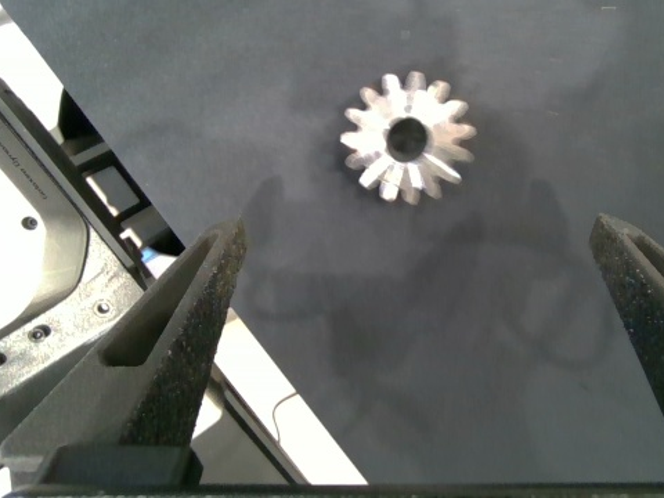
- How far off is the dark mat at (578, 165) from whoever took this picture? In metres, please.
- 0.161 meters
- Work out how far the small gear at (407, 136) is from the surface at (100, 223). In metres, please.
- 0.207 meters
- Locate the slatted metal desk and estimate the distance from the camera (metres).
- No slatted metal desk in view, so I can't say.
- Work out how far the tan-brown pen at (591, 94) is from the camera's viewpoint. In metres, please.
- I can't find the tan-brown pen in this picture.
